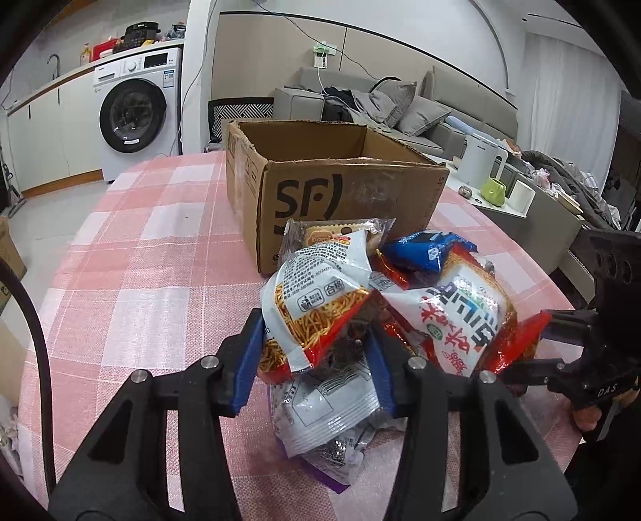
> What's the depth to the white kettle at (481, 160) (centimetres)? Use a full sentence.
The camera is separated from the white kettle at (481, 160) by 106.7 cm.
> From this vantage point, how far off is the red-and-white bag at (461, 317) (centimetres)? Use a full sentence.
The range from the camera to the red-and-white bag at (461, 317) is 14.8 cm.
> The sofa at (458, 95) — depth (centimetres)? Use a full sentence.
The z-distance from the camera to the sofa at (458, 95) is 251.4 cm.
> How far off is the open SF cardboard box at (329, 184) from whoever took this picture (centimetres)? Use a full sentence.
In camera coordinates, the open SF cardboard box at (329, 184) has a depth of 22.3 cm.
